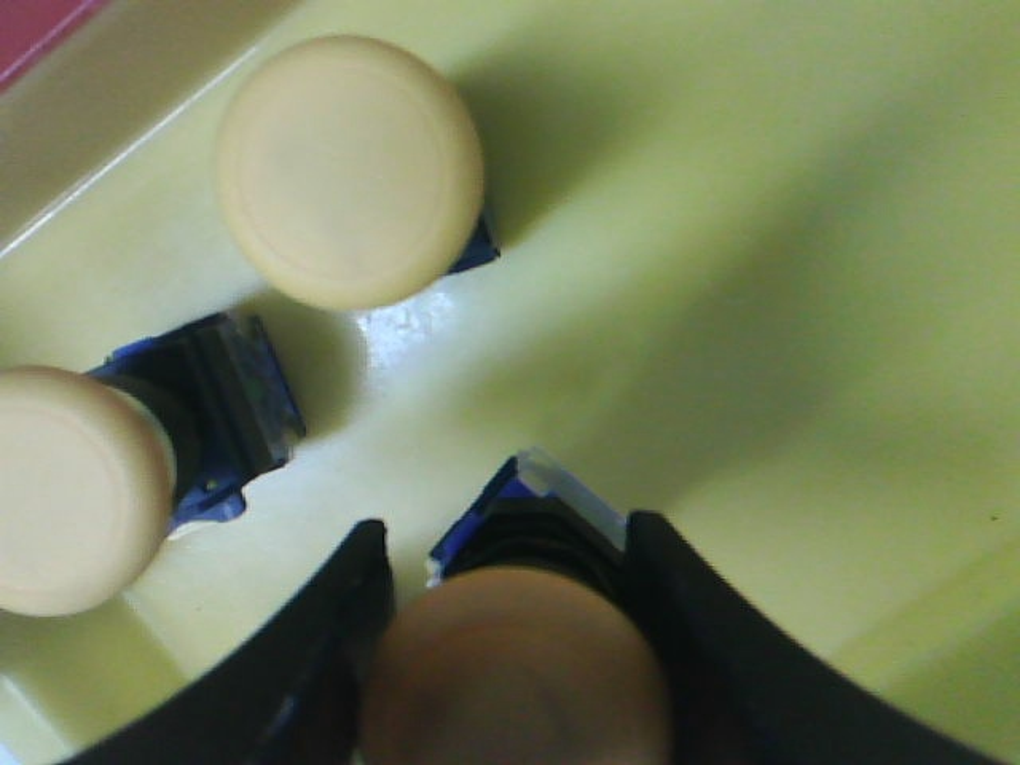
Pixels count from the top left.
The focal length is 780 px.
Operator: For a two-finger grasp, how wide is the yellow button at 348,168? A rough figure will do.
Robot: roughly 38 millimeters
